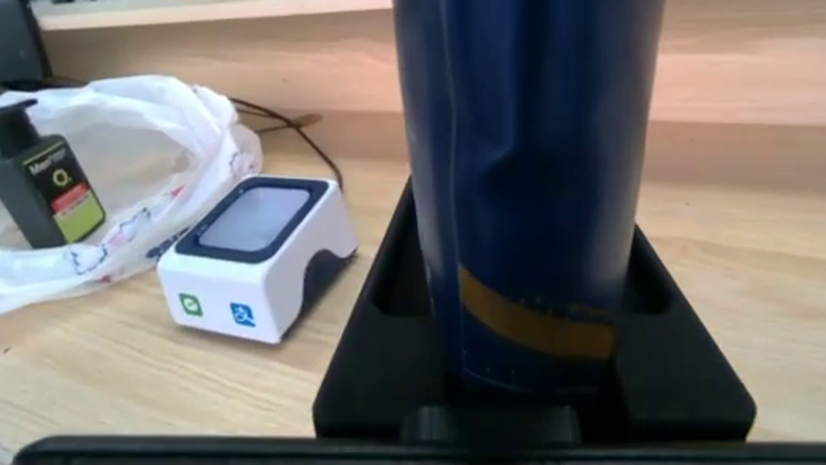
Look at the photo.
the white barcode scanner width estimate: 13.9 cm
the white barcode scanner-the white shopping bag closer to camera: the white barcode scanner
line length the white shopping bag at [163, 147] to the white barcode scanner at [249, 269]: 37.8 cm
